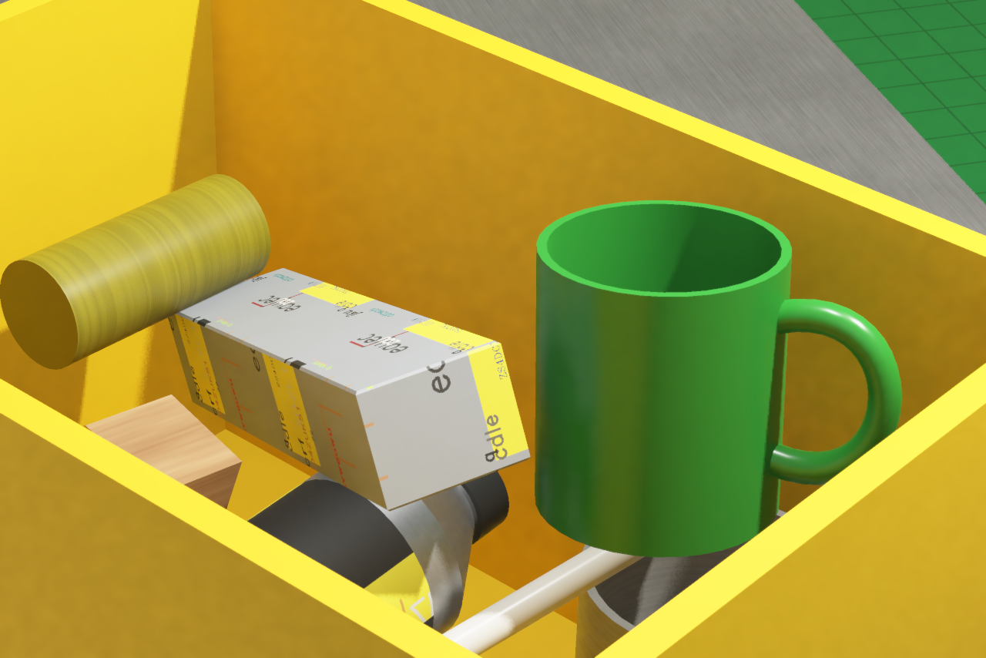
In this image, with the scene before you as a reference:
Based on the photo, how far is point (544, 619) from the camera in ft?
3.158

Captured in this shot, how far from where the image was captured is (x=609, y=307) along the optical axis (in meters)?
0.740

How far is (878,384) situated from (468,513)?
13.9 centimetres

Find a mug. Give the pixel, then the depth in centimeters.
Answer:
[679, 377], 74.4 centimeters

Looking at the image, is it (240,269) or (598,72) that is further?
(598,72)

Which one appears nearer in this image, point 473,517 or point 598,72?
point 473,517

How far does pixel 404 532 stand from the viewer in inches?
30.49

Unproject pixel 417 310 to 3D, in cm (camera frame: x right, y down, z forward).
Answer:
(-2.7, -0.7, 95.0)

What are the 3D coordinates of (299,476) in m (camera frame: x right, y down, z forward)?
(-0.077, 0.059, 1.035)

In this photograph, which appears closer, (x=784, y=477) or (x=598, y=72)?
(x=784, y=477)

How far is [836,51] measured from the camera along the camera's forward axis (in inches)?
54.17

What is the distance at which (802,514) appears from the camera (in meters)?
0.657

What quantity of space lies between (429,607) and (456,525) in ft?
0.096

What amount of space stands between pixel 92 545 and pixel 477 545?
1.041ft

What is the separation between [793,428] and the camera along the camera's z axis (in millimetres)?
847

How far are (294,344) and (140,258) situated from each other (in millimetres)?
92

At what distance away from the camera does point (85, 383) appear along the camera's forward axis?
38.76 inches

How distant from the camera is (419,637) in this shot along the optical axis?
61.2 centimetres

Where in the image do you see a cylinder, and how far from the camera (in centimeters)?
(134, 270), 86.5 centimeters
